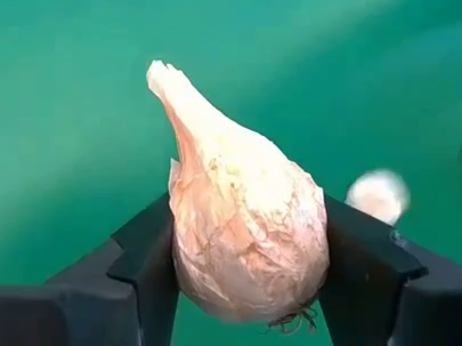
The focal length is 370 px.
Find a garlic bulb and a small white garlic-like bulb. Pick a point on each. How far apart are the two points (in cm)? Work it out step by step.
Garlic bulb: at (248, 203), depth ≈ 7.5 cm
Small white garlic-like bulb: at (377, 192), depth ≈ 25.7 cm
Difference in the image plane ≈ 11.4 cm
Depth difference = 25.7 - 7.5 = 18.2 cm
Straight-line distance = √(difference in the image plane² + depth difference²) = √(11.4² + 18.2²) = 21.5 cm
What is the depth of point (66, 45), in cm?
20.6
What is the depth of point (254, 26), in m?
0.255
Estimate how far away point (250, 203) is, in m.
0.075
